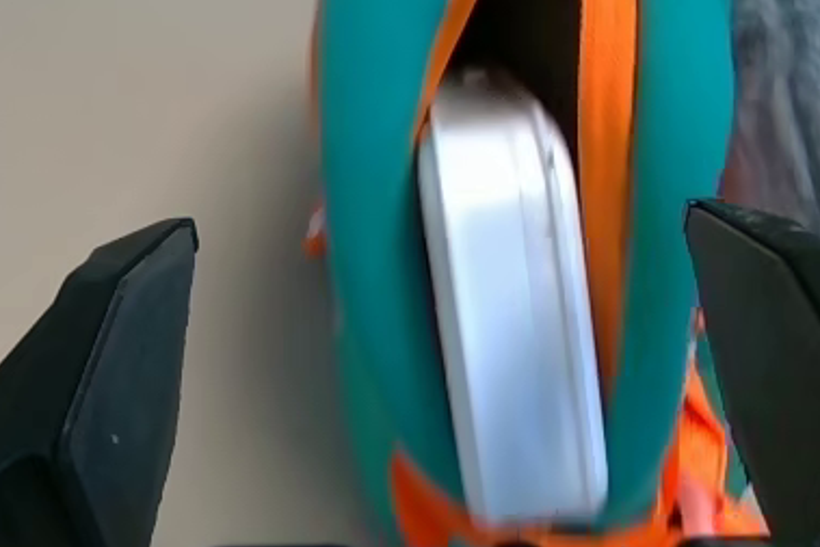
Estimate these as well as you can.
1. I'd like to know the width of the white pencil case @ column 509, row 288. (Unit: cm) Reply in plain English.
Measured across, the white pencil case @ column 509, row 288 comes to 2.9 cm.
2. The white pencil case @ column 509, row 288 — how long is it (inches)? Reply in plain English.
The physical length of the white pencil case @ column 509, row 288 comes to roughly 3.8 in.
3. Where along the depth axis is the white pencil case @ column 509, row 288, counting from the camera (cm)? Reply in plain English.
The estimated depth of the white pencil case @ column 509, row 288 from the camera is 16.3 cm.
